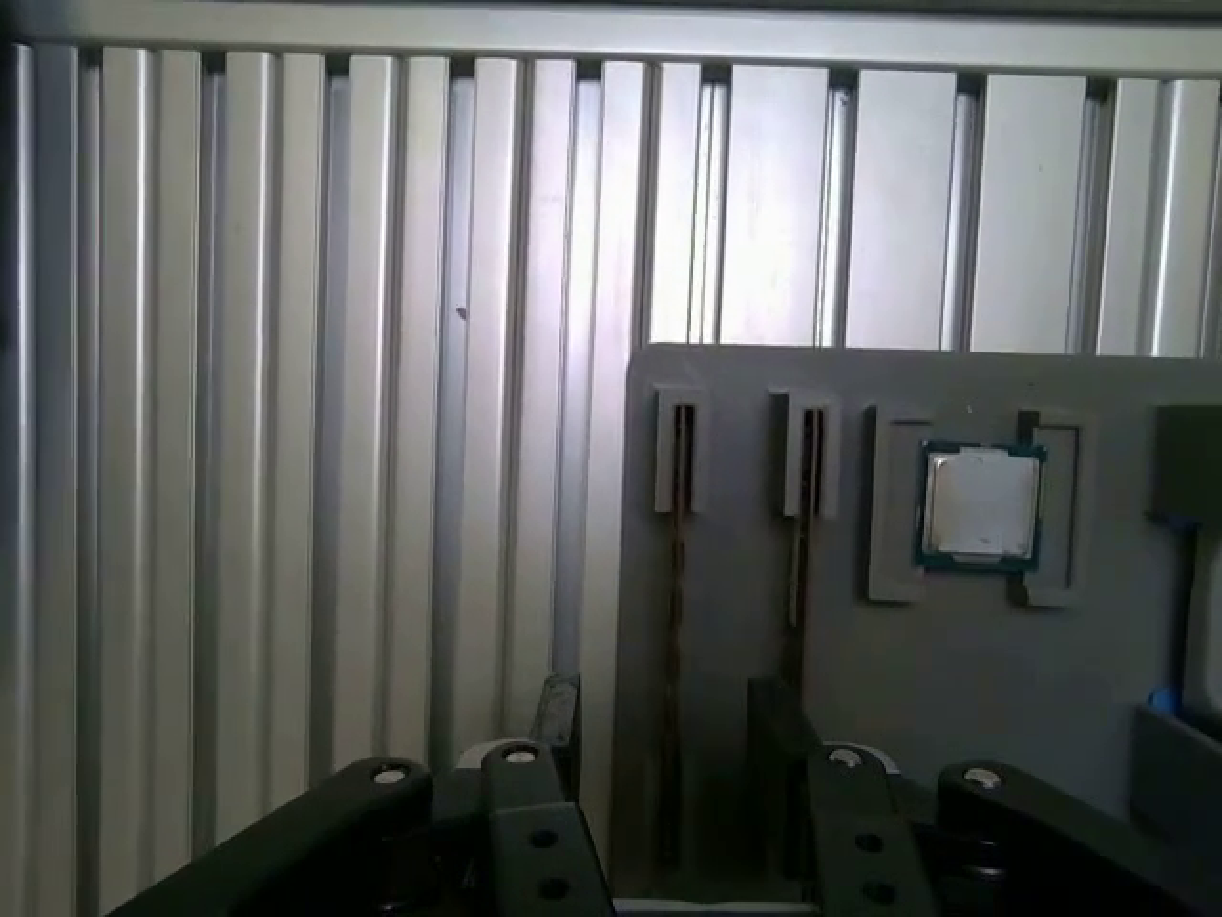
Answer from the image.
Set the gripper width for the square processor: how wide is it (mm)? A rough figure will do. Answer in JSON.
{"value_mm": 34}
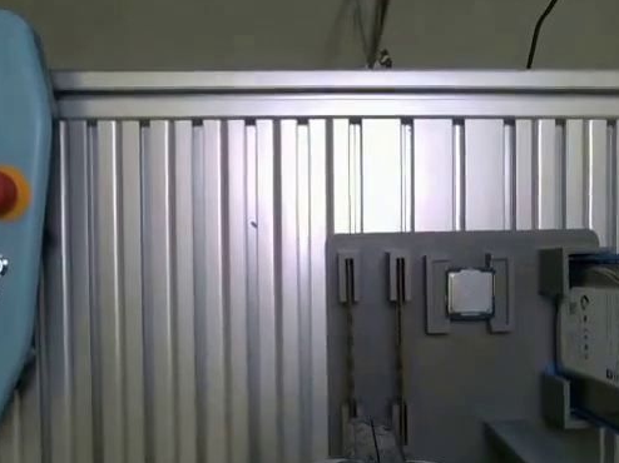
Set the gripper width for the square silver chip: how wide is it (mm)? A rough figure will do. Answer in JSON.
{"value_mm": 33}
